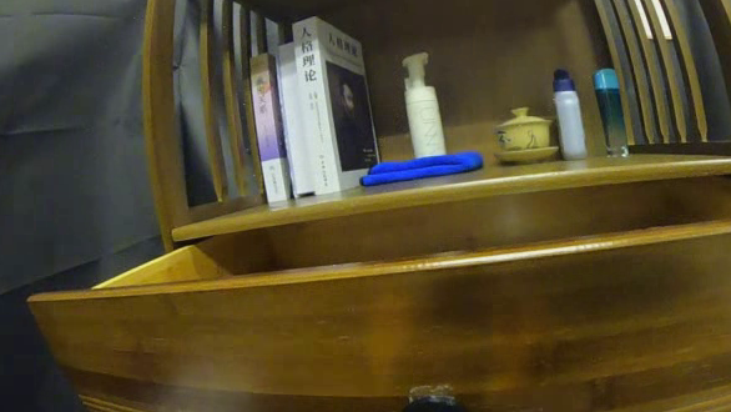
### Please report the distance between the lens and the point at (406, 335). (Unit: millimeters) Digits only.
133

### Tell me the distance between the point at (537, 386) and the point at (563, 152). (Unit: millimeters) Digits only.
436

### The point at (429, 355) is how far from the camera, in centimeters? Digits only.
13.2

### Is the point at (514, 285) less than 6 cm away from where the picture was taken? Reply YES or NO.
NO

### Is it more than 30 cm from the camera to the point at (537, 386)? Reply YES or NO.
NO

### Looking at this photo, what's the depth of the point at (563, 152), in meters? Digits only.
0.482

